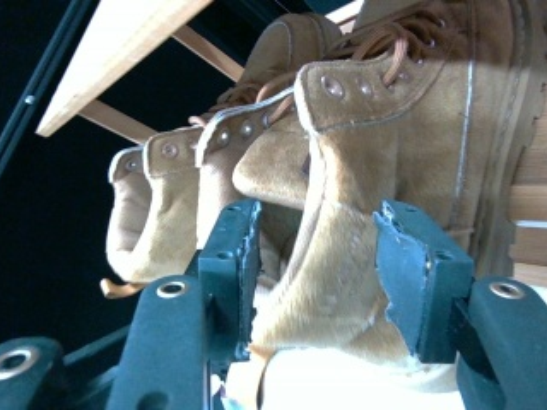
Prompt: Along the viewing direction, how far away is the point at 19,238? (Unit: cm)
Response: 109.4

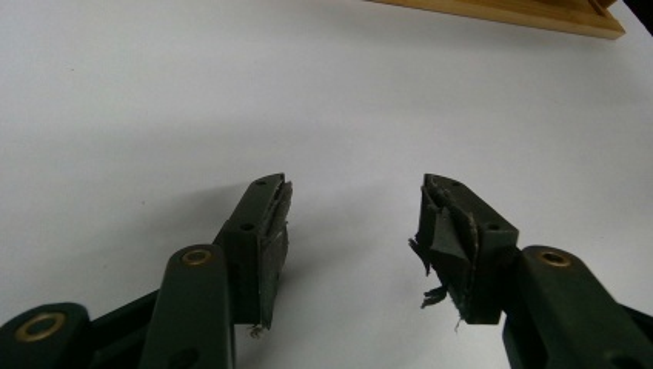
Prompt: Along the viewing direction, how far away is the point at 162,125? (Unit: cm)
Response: 12.3

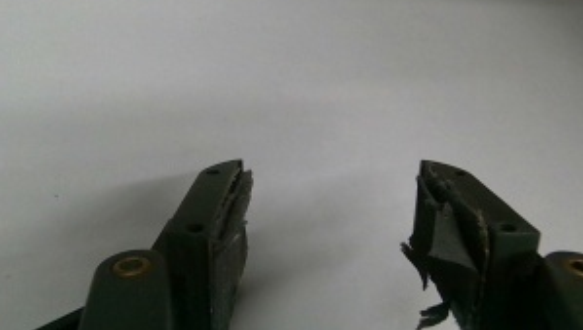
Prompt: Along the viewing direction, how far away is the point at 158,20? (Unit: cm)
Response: 14.9

